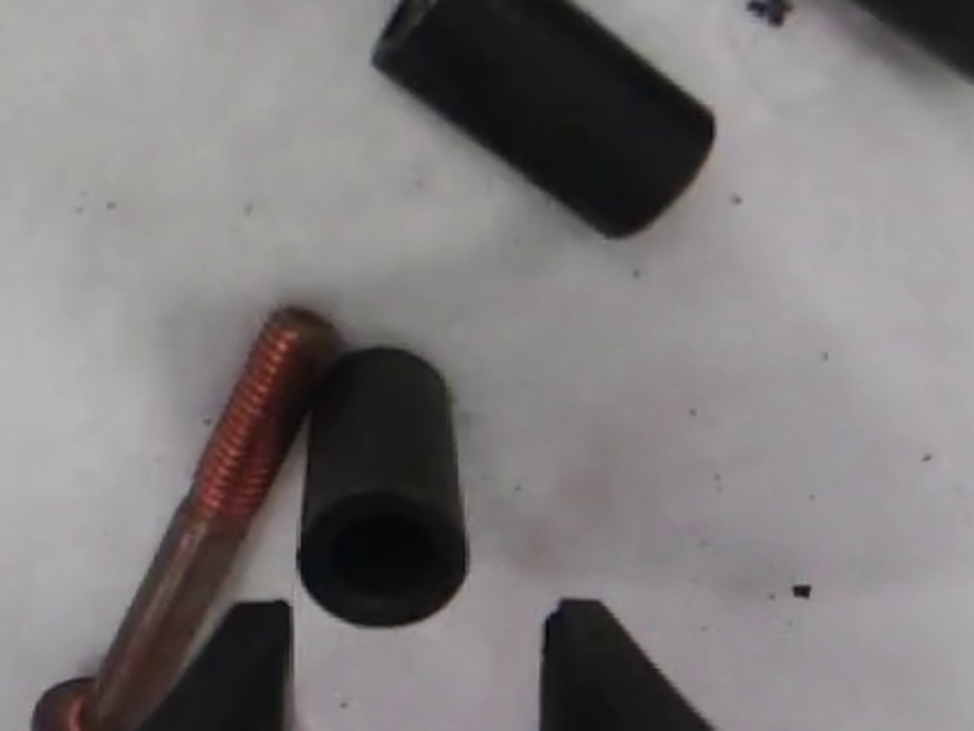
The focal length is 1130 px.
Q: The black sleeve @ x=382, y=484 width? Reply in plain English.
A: The width of the black sleeve @ x=382, y=484 is 0.017 m.
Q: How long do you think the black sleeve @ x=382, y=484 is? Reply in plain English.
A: The actual length of the black sleeve @ x=382, y=484 is close to 0.034 m.
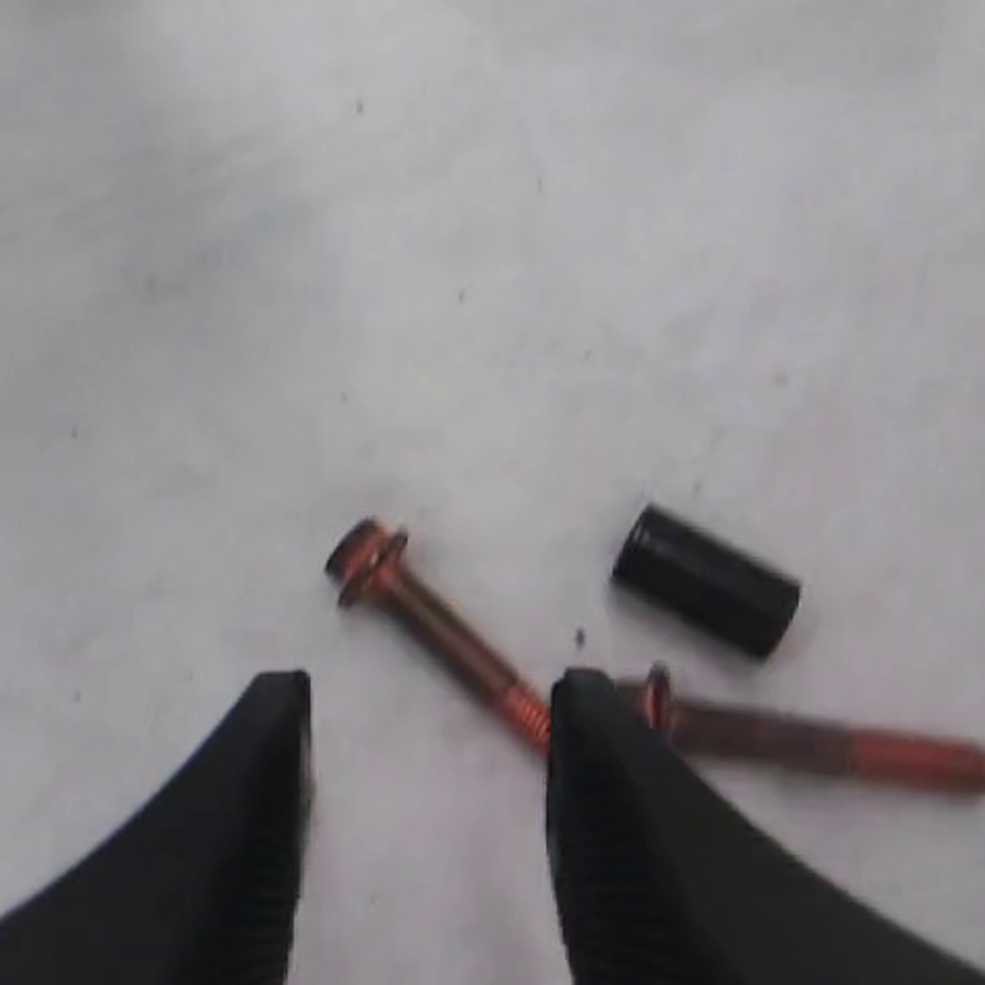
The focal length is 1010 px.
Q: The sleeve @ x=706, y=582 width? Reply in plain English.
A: The width of the sleeve @ x=706, y=582 is 0.018 m.
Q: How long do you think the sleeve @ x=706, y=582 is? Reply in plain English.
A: The actual length of the sleeve @ x=706, y=582 is close to 0.035 m.
